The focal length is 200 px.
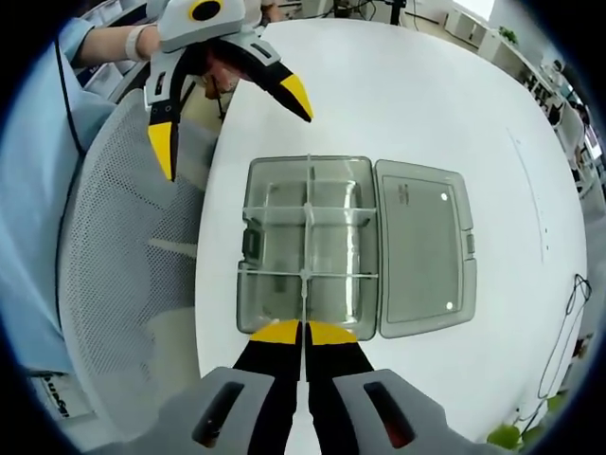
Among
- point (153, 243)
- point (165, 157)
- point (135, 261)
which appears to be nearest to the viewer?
point (165, 157)

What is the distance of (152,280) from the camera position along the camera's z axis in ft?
0.682

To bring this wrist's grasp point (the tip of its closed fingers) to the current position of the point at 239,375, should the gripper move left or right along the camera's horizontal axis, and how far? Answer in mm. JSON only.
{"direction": "left", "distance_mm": 26}

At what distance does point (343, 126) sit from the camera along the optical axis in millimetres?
233

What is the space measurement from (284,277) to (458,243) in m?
0.187

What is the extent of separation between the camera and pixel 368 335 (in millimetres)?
141

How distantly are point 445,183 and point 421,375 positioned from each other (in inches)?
8.72

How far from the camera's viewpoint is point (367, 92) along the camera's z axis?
0.245m

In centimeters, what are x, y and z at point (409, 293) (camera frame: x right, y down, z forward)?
(9.6, 5.6, 15.8)

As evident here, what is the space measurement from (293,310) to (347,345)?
12.0 centimetres

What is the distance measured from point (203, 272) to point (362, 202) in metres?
0.194

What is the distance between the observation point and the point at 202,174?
0.252 metres

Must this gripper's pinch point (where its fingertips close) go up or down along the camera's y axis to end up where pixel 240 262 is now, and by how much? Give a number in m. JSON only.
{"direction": "up", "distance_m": 0.037}

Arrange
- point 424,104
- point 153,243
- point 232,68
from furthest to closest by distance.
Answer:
point 424,104 > point 153,243 > point 232,68

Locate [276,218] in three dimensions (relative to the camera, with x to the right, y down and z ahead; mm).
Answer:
(-26, -13, 196)

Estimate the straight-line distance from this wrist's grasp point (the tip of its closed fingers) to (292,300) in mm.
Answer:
69

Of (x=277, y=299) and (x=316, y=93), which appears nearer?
(x=277, y=299)

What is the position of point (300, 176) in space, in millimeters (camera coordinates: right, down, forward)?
(-3, -59, 210)

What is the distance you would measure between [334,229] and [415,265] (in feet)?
0.290

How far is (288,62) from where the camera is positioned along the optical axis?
283 mm

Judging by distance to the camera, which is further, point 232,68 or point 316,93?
point 316,93

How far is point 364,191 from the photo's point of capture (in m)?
0.192

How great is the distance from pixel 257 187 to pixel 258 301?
117 mm

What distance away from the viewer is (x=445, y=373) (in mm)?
151

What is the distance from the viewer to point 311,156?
176mm

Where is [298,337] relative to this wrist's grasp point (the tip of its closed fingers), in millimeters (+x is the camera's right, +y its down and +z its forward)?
(-6, -11, -39)
